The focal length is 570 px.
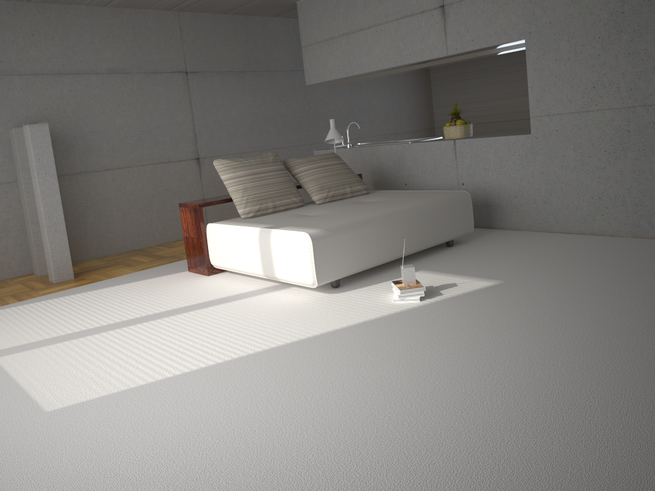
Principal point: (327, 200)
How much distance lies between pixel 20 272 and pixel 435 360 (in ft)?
18.0

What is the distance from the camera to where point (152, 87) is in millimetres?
7618

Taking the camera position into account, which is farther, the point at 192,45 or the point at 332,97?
the point at 332,97

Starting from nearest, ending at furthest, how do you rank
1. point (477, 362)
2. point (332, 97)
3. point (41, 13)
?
point (477, 362)
point (41, 13)
point (332, 97)

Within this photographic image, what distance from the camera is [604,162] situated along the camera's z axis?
528 cm

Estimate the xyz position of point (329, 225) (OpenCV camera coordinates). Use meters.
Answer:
(0.02, 0.20, 4.56)

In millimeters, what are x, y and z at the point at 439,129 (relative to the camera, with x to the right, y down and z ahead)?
(2292, -1455, 11609)

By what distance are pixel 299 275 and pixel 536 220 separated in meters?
2.81

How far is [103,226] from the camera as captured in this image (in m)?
7.22

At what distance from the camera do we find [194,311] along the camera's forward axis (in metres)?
4.39

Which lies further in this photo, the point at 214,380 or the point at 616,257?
the point at 616,257

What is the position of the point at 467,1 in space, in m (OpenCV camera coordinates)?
(1.50, -2.13, 6.06)

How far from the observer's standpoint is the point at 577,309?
3.53 m

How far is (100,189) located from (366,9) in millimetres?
4069

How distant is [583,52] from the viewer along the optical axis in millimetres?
5259

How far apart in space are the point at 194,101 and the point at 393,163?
2996mm

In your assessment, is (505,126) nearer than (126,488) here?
No

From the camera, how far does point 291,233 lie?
447 centimetres

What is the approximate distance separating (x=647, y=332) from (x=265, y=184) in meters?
3.60

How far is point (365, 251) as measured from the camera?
4693 mm

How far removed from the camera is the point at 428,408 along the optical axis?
8.25ft

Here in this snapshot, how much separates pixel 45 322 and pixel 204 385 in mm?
2222

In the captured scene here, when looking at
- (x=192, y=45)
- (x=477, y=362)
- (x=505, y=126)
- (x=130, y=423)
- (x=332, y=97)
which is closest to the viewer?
(x=130, y=423)
